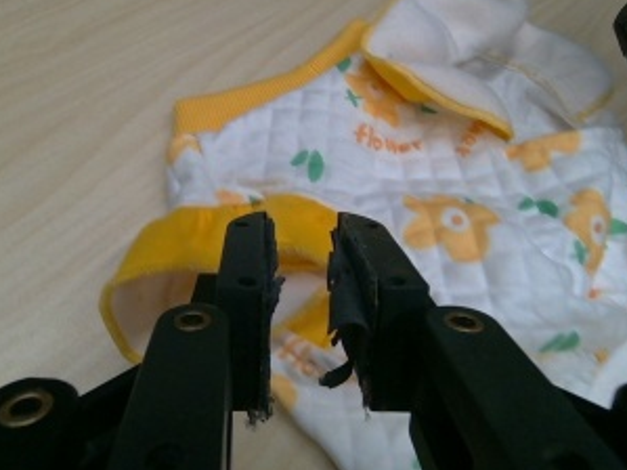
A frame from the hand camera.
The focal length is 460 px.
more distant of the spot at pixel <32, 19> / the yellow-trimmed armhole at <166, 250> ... the spot at pixel <32, 19>
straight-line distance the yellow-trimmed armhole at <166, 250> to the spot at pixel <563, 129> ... 19 centimeters
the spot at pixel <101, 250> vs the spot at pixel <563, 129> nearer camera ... the spot at pixel <101, 250>
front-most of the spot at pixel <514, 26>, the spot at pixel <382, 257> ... the spot at pixel <382, 257>
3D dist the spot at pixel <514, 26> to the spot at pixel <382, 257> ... 19 centimeters
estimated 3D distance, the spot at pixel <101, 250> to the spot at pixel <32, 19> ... 13 centimeters
